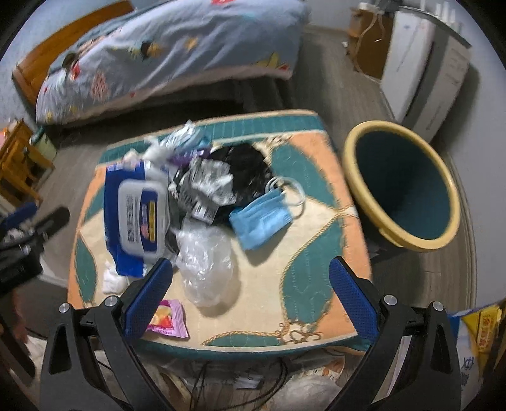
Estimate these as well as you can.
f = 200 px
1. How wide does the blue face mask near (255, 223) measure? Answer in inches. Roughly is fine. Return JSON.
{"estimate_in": 2}
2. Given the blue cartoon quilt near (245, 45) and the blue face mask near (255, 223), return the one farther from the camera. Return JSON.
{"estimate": "blue cartoon quilt"}
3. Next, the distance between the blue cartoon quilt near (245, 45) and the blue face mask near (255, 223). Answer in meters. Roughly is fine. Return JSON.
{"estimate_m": 0.38}
